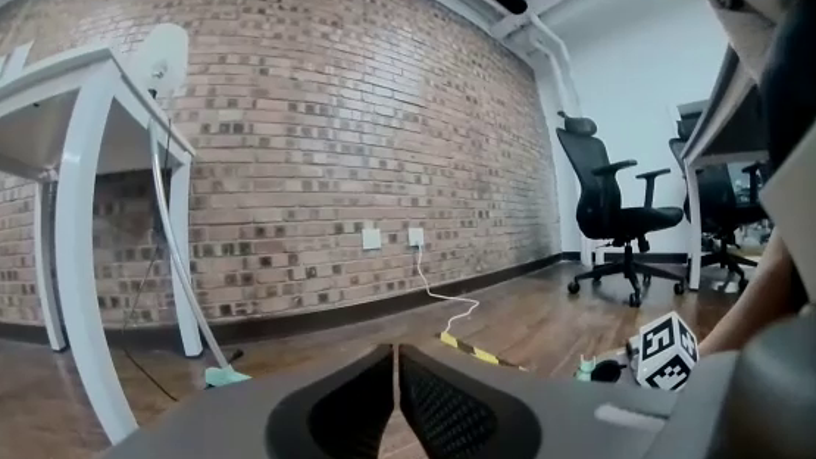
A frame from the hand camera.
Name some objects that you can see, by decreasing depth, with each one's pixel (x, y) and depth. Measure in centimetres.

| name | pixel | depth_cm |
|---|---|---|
| white wall outlet | [416, 237] | 115.8 |
| white wall outlet | [371, 237] | 102.8 |

